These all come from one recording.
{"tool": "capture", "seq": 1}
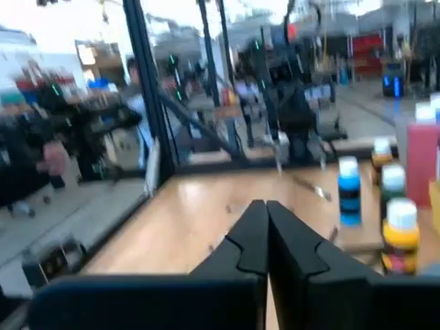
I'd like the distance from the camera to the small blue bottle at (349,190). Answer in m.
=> around 0.438 m
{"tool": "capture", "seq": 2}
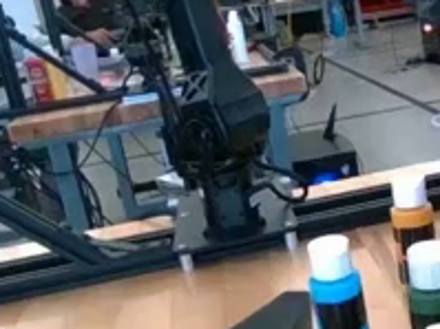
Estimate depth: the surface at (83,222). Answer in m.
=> around 2.051 m
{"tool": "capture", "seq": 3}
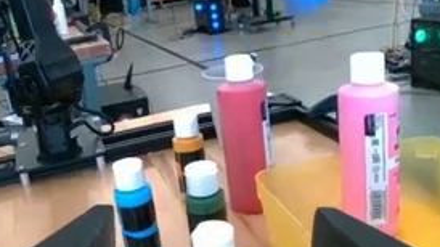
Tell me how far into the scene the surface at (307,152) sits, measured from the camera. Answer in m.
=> around 0.697 m
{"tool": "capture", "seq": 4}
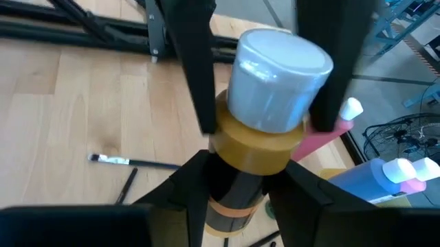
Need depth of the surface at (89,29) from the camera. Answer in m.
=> around 0.372 m
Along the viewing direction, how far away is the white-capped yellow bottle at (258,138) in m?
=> around 0.070 m
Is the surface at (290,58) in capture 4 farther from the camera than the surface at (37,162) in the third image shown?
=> no
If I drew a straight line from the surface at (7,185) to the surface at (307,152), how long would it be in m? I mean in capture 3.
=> around 0.410 m
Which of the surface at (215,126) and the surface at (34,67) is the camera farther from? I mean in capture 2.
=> the surface at (34,67)
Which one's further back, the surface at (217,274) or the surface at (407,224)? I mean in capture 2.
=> the surface at (217,274)
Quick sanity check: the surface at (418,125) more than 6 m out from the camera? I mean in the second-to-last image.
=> no
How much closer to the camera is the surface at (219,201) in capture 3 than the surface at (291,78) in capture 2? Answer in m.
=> 1.514 m
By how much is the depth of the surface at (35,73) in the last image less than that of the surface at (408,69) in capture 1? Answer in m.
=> 4.115 m
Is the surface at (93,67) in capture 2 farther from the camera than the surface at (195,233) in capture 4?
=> yes
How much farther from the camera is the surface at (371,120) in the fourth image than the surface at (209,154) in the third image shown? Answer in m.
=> 1.443 m
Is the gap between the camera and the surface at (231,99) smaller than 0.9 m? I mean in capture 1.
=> no
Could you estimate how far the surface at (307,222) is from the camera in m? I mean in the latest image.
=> around 0.066 m
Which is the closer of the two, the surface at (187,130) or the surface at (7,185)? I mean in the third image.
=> the surface at (187,130)
